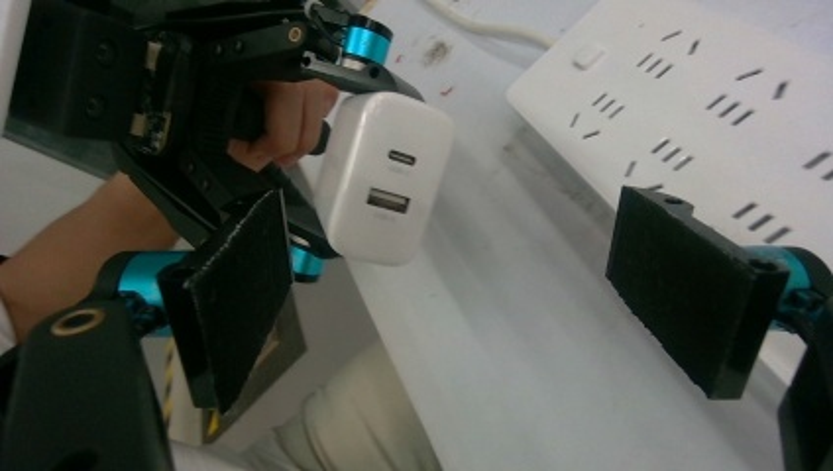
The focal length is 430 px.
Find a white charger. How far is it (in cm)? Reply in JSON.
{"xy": [391, 136], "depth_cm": 11.7}
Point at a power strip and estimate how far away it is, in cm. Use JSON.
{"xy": [672, 99], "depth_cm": 18.0}
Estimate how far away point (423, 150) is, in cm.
11.9
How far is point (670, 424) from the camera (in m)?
0.16
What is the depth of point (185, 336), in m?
0.07
